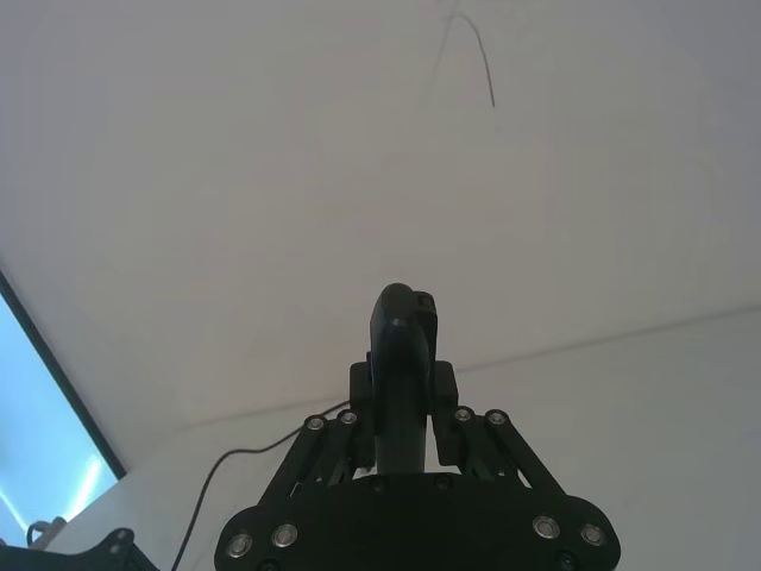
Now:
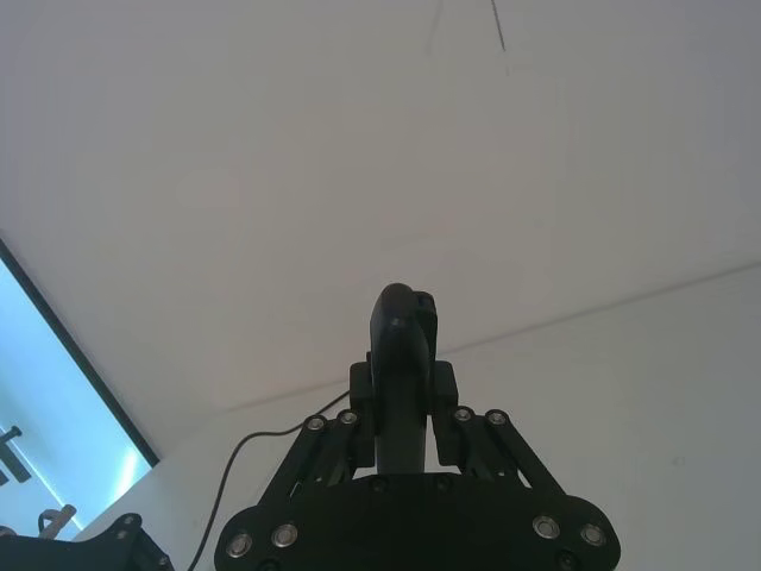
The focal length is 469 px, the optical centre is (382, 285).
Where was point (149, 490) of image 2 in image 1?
[117, 503]
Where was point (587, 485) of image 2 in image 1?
hidden
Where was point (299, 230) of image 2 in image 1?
[287, 253]
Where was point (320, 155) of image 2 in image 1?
[313, 184]
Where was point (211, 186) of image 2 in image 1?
[203, 205]
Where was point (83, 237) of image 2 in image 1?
[69, 246]
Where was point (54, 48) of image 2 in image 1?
[57, 62]
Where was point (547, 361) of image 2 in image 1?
[518, 390]
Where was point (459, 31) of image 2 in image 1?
[451, 82]
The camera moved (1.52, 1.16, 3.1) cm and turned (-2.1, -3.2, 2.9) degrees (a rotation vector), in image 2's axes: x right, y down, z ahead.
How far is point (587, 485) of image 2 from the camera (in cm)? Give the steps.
In image 1: hidden, so can't triangulate
Estimated depth ~ 33.0 cm
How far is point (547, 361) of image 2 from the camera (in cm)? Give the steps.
In image 1: (518, 390)
Lens distortion: small
With the camera's turn undone = (518, 390) rotated by (2.1, 3.2, -2.9) degrees = (551, 366)
Parallax in y = 366 - 361 = 5 px, too small to triangulate
Estimated depth ~ 51.4 cm
